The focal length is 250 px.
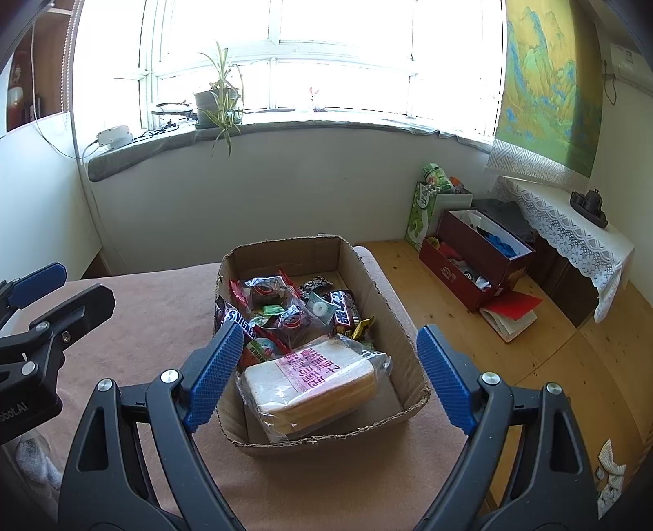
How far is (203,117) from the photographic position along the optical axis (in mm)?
577

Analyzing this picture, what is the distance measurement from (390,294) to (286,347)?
0.545 ft

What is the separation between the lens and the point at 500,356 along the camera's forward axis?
519 millimetres

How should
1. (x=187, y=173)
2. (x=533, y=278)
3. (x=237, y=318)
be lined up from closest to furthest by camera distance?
(x=237, y=318), (x=187, y=173), (x=533, y=278)

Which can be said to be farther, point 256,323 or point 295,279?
point 295,279

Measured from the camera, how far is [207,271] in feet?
1.244

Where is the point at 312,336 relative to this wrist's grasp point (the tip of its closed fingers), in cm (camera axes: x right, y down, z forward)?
(-2.0, 5.6, 15.4)

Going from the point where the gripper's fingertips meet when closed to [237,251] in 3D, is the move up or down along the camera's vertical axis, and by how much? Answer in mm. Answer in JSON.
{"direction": "up", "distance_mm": 45}

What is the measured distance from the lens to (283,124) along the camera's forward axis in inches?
24.82

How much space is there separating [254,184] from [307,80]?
2.960 ft

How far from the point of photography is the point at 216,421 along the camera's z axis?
0.631 feet

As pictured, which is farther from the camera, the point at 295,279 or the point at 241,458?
the point at 295,279

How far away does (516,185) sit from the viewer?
32.11 inches

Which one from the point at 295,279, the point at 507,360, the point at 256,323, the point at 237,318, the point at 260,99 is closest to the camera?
the point at 237,318

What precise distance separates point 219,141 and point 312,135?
266 mm

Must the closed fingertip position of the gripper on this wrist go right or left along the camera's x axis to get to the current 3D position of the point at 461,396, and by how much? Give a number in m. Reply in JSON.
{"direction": "right", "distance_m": 0.042}

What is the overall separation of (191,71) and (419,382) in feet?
5.265

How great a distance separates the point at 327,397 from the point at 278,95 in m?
1.440

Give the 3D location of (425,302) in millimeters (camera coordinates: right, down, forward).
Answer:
(285, 133, 694)

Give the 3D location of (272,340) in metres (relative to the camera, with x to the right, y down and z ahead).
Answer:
(-0.060, 0.090, 0.257)

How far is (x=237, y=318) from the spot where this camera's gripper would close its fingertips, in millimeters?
143

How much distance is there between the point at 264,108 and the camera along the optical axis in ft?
3.933

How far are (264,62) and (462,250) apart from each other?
1.341 m

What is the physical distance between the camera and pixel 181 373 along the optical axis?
6.8 cm

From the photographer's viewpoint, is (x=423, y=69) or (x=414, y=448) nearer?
(x=414, y=448)

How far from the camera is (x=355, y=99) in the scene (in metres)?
1.288

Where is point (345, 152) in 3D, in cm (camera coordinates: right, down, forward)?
(5.3, -32.3, 72.5)
